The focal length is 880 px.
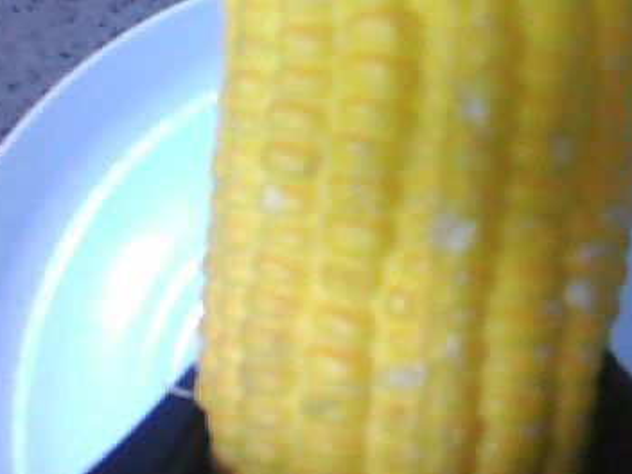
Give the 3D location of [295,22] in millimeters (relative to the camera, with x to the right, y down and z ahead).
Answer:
(-2, -20, 84)

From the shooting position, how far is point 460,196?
3.14 inches

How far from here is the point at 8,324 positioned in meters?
0.20

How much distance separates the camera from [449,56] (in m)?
0.08

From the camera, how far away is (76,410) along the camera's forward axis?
7.82 inches

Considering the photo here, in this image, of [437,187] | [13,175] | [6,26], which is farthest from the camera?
[6,26]

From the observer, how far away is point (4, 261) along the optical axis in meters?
0.20

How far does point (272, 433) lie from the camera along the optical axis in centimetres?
9.0

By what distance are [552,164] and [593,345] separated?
20mm

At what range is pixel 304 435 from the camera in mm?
85

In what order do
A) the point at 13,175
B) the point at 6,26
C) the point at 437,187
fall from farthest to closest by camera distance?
the point at 6,26, the point at 13,175, the point at 437,187

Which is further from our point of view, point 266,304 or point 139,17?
point 139,17

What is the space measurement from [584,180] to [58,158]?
13.5 cm

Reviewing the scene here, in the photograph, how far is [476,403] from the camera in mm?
83

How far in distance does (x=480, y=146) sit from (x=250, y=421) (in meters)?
0.04

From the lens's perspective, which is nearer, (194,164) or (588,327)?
(588,327)

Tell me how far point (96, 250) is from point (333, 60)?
0.419 feet

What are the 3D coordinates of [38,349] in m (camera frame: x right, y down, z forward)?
(-0.060, 0.024, 0.200)

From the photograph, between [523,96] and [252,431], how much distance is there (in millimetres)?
43

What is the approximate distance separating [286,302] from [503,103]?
0.03 meters

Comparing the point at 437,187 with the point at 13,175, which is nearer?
the point at 437,187

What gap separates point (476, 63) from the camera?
78 millimetres

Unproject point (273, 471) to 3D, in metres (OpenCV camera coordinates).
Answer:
(-0.004, 0.023, 0.089)
